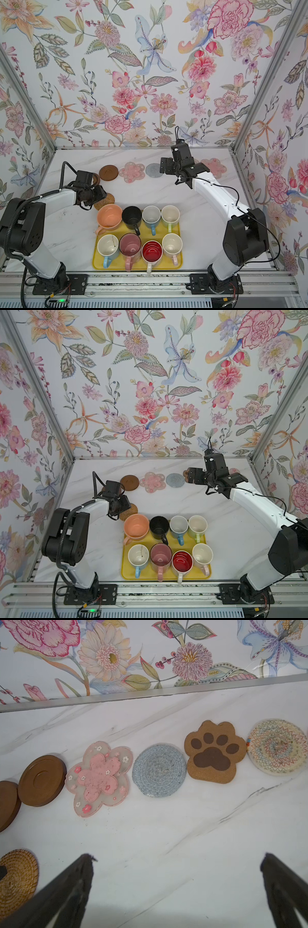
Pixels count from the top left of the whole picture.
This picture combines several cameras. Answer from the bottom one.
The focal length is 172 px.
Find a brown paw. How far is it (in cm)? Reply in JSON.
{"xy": [214, 751], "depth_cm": 33.0}
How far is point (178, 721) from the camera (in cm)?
37.6
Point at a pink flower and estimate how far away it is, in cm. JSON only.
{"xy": [99, 777], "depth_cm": 36.1}
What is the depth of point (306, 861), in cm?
25.0
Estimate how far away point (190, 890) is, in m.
0.263
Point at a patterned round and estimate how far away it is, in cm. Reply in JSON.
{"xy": [278, 746], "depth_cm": 31.1}
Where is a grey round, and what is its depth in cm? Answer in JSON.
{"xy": [159, 770], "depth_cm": 33.8}
